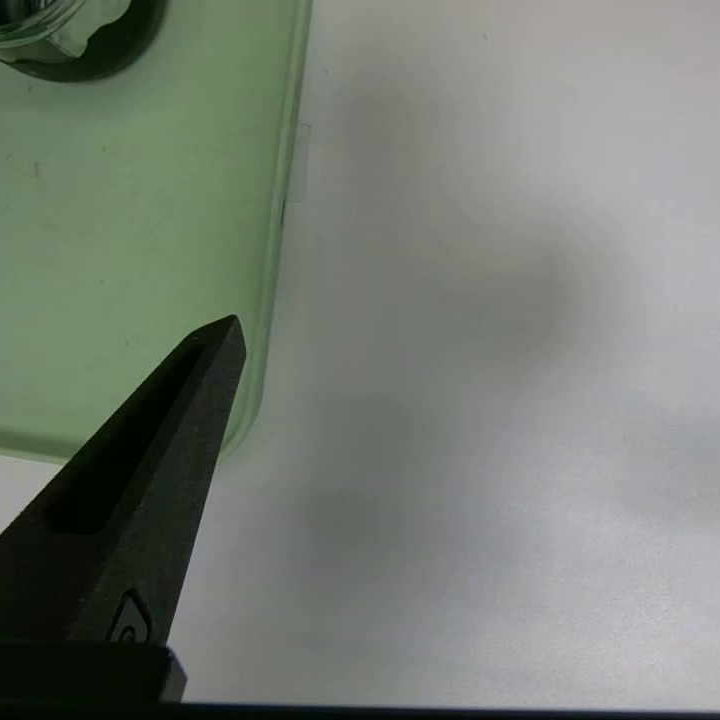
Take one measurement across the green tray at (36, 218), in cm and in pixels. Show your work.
Actual size ≈ 15.1 cm
Edges: (50, 83), (50, 457)
Size in the image = 457 − 83 = 374 px
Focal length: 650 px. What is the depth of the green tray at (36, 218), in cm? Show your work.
Distance from the camera = focal length × actual size / size in the image = 650 × 15.1 / 374 = 26.2 cm
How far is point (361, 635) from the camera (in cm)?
24.8
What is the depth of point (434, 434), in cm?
24.5
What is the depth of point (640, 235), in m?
0.238
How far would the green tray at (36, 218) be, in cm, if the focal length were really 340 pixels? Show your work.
Distance from the camera = focal length × actual size / size in the image = 340 × 15.1 / 374 = 13.7 cm
